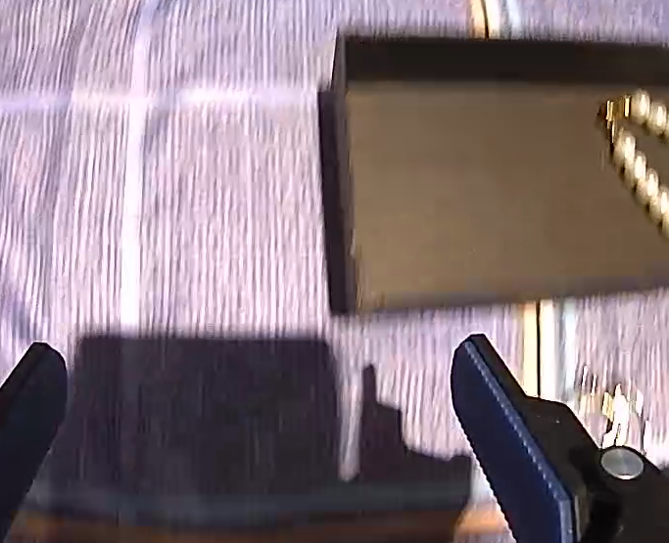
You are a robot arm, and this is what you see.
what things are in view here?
a dark open box, a string of pearl-like beads, a striped cloth, something shiny and clear at the right, and the gripper's two fingers.
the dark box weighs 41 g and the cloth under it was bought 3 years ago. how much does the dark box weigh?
41 g
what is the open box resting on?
a striped cloth
Does the point at [96, 417] appear deeper in the image than the black tray located at [466, 210]? Return a boolean.
false
Depth reading at the point at [470, 23] (m)?
0.245 m
Tell me how far into the scene the point at [465, 485] sits, measured from the camera. Use m.
0.202 m
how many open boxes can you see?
there is one open box.
What's the camera's distance to the point at [309, 475] (m)?
0.197 m
